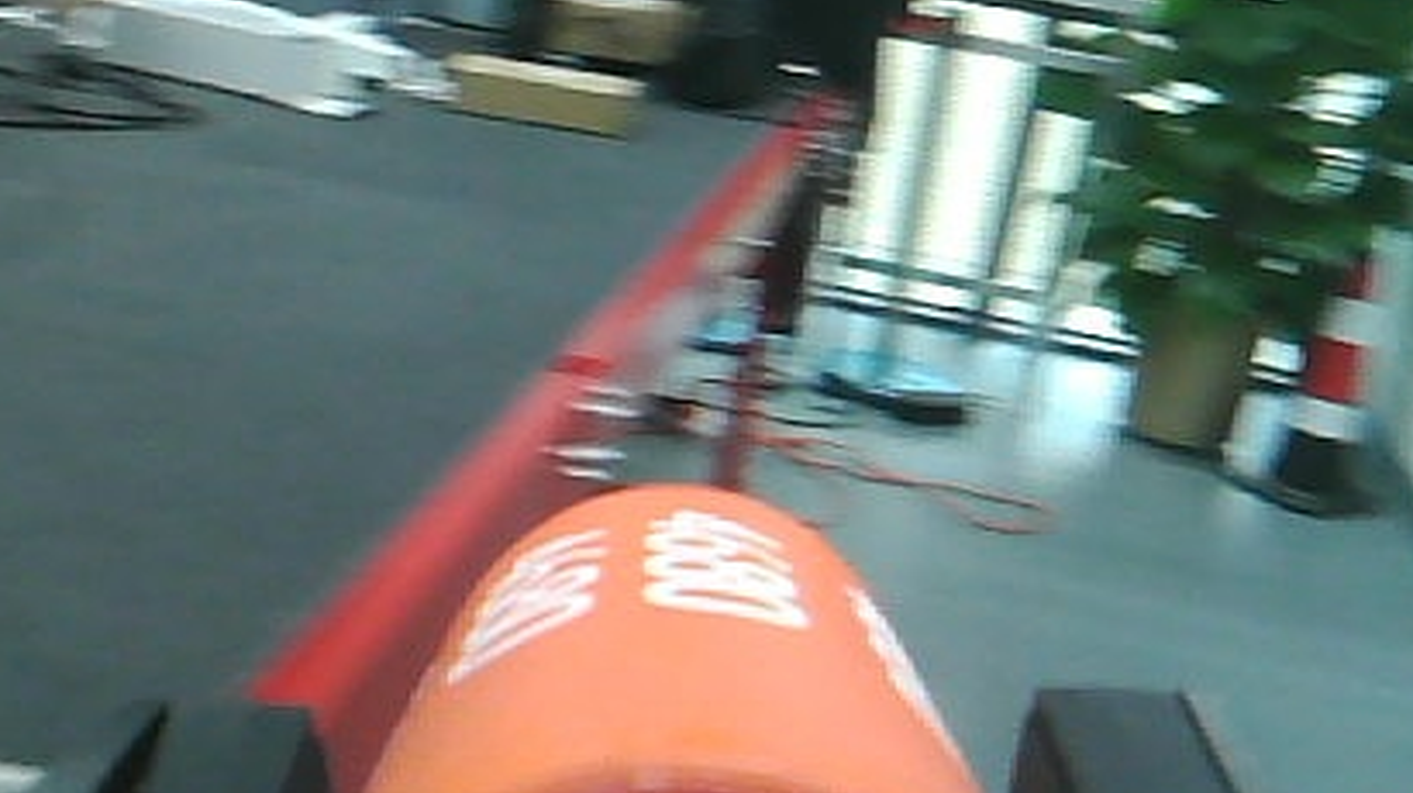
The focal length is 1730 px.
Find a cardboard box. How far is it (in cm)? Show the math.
Location: (501, 87)
Opposite edges: (456, 81), (637, 110)
Apparent span = √((637 - 456)² + (110 - 81)²) = 183 px
True span ≈ 23.4 cm
Depth = focal length · true span / apparent span = 1730 · 23.4 / 183 = 221.2 cm
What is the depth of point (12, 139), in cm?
172.6
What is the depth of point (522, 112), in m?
2.22
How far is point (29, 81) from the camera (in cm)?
200.4
